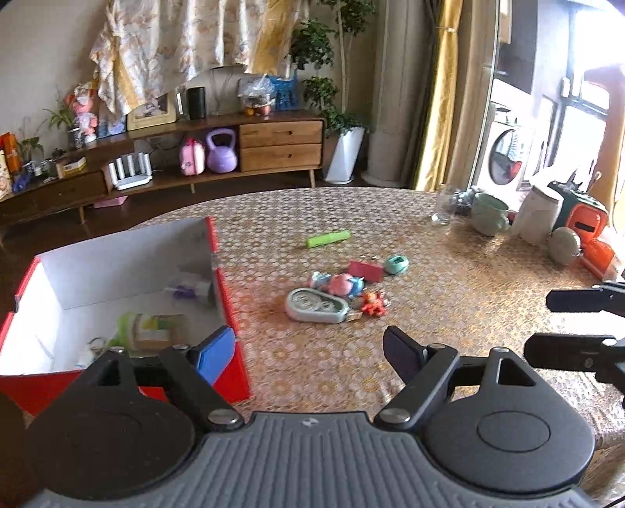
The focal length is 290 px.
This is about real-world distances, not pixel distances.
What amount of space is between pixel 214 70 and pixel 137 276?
5.616 ft

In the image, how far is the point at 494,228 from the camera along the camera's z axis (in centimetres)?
54.8

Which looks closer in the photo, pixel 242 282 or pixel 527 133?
pixel 242 282

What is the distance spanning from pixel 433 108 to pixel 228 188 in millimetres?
1385

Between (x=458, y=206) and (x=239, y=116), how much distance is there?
4.748ft

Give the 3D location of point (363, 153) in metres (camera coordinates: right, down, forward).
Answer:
(0.399, -0.789, 2.044)

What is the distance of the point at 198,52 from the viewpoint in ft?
4.321

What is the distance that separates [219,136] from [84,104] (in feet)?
3.162

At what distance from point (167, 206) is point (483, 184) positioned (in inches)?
84.93

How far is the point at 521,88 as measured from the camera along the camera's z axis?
1.488 metres

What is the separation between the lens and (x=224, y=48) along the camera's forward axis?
4.423ft

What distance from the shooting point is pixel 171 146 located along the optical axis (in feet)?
5.550

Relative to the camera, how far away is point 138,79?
1295 millimetres

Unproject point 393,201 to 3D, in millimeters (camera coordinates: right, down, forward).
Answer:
(202, -142, 675)

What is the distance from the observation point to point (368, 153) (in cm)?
196.2

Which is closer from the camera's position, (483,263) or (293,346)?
(293,346)

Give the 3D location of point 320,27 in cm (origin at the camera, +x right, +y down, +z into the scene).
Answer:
(6.6, -138.2, 133.2)

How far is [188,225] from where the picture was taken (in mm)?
358

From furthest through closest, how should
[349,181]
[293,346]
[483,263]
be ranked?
[349,181]
[483,263]
[293,346]

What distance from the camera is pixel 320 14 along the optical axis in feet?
4.477

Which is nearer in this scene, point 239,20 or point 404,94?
point 239,20

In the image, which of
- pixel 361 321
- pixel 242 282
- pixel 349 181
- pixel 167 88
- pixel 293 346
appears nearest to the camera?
pixel 293 346

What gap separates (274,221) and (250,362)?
0.319 m
